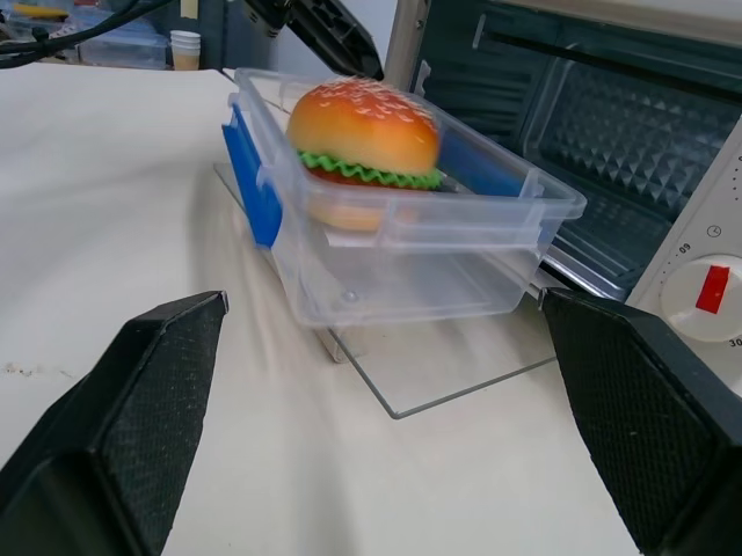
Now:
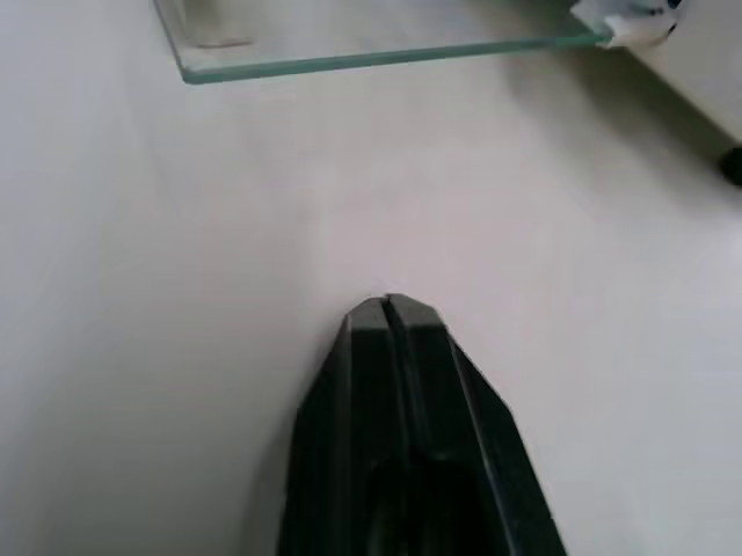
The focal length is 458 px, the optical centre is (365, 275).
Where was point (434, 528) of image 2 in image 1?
out of view
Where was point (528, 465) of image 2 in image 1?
on the gripper
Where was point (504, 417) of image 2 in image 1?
on the gripper
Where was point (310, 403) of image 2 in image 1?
on the gripper
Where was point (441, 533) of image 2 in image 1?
out of view
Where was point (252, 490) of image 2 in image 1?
out of view
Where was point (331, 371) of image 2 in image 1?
on the gripper
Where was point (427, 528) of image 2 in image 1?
out of view
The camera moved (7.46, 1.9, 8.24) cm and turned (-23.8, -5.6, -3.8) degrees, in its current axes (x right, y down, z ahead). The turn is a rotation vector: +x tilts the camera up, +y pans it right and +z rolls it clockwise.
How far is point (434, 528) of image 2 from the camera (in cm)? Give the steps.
In image 1: out of view, so can't triangulate
Depth ≈ 6.1 cm
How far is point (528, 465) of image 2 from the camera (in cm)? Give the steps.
In image 1: it moves with the camera, so can't triangulate
Depth ≈ 6.0 cm
